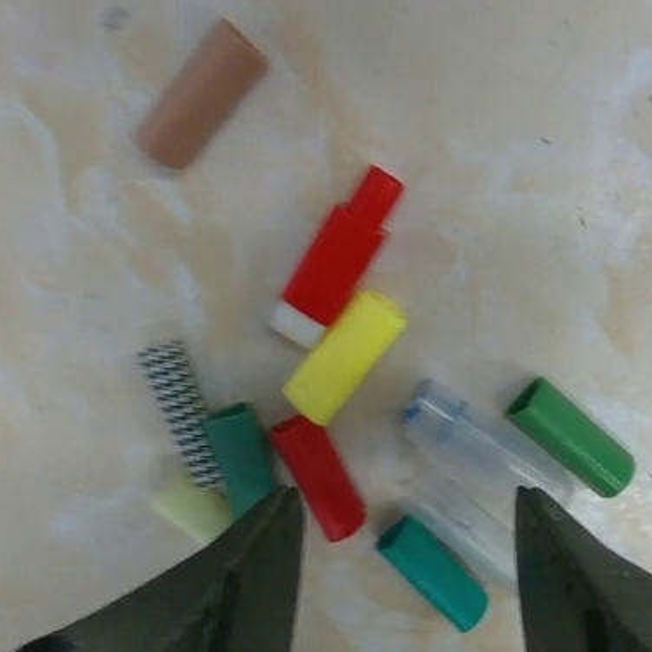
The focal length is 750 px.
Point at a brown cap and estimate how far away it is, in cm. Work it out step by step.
Pixel: (224, 70)
Edges: (150, 157), (246, 40)
Apparent size = sqrt((246 - 150)**2 + (157 - 40)**2) = 151 px
Physical size ~ 3.1 cm
Distance from the camera = focal length * physical size / apparent size = 750 * 3.1 / 151 = 15.4 cm
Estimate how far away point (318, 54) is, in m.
0.154
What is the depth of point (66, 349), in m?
0.180
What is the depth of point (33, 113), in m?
0.163
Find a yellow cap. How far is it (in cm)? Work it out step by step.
Pixel: (326, 378)
Edges: (300, 412), (389, 299)
Apparent size = sqrt((389 - 300)**2 + (412 - 299)**2) = 144 px
Physical size ~ 3.2 cm
Distance from the camera = focal length * physical size / apparent size = 750 * 3.2 / 144 = 16.7 cm
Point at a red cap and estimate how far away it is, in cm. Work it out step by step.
Pixel: (300, 439)
Edges: (289, 420), (353, 531)
Apparent size = sqrt((353 - 289)**2 + (531 - 420)**2) = 128 px
Physical size ~ 3.1 cm
Distance from the camera = focal length * physical size / apparent size = 750 * 3.1 / 128 = 18.2 cm
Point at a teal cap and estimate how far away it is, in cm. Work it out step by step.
Pixel: (408, 543)
Edges: (390, 527), (480, 617)
Apparent size = sqrt((480 - 390)**2 + (617 - 527)**2) = 127 px
Physical size ~ 3.2 cm
Distance from the camera = focal length * physical size / apparent size = 750 * 3.2 / 127 = 18.9 cm
